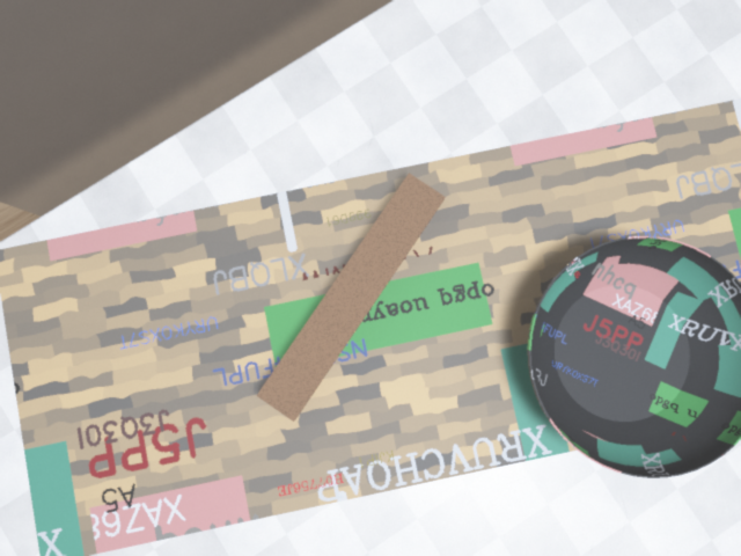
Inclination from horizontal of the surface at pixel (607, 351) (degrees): 0
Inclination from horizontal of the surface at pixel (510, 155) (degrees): 0
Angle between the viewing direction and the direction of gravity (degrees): 5
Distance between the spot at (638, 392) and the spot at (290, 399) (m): 0.266
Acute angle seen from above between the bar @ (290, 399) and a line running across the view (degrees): 56
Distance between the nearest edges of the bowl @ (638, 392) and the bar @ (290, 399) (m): 0.101
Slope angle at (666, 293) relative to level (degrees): 37
